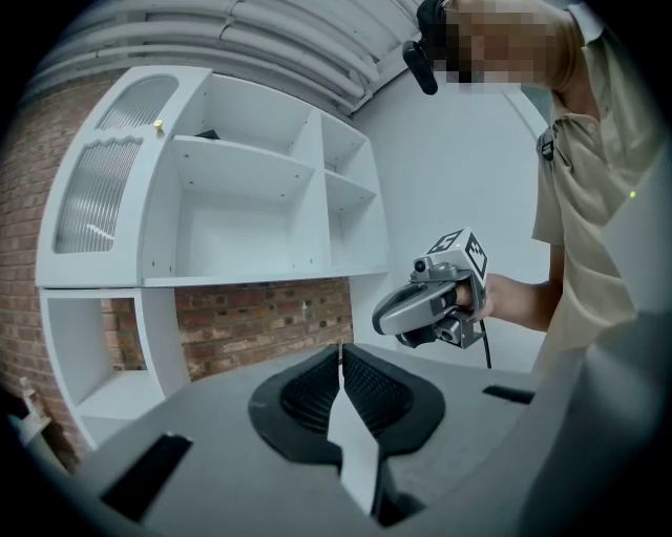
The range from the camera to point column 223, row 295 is 20 inches.
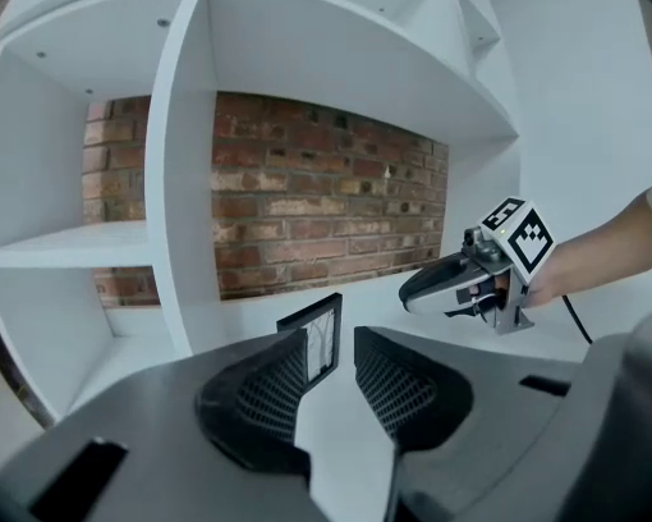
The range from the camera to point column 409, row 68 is 8 inches.
